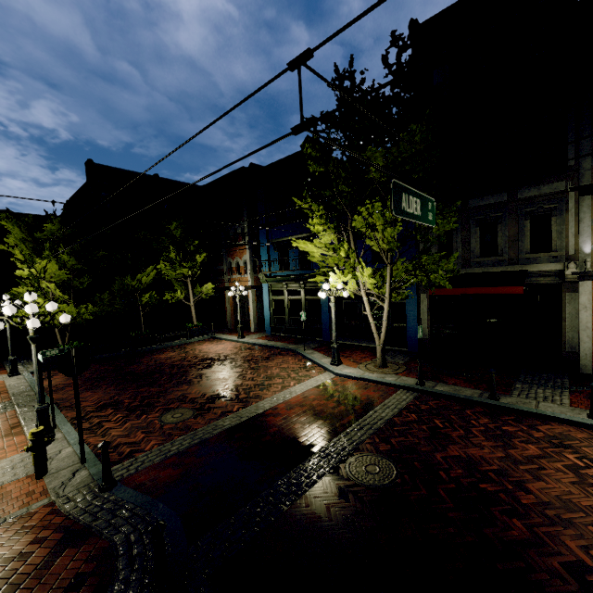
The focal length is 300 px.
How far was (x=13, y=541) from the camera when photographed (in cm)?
444

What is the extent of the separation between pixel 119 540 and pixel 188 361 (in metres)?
10.7

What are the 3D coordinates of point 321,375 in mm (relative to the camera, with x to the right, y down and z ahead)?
(991, 3081, 11531)

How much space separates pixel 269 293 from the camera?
799 inches

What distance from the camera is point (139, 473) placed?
6059 mm

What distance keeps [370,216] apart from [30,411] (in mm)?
12445

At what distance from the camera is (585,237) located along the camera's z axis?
9977mm

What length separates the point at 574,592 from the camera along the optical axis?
3436mm

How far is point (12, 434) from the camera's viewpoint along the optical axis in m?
7.90

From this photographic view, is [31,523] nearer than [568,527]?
No

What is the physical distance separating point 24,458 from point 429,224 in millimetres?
9736

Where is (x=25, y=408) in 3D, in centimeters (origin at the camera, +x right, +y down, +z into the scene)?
(-873, 360, 955)

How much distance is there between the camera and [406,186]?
4215 mm

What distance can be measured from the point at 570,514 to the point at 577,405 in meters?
4.56

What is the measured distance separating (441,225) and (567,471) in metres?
6.81

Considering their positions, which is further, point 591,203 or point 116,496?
point 591,203

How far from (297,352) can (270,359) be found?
1.52m

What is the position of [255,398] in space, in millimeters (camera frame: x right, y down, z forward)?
(-1341, 3329, 9641)

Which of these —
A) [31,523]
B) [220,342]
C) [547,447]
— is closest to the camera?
[31,523]

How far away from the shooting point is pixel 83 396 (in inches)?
424

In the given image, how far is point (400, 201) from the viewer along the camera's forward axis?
407 cm

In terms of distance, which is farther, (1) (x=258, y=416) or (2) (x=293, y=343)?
(2) (x=293, y=343)

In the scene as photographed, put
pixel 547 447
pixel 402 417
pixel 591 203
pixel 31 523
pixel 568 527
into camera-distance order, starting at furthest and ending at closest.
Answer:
pixel 591 203, pixel 402 417, pixel 547 447, pixel 31 523, pixel 568 527
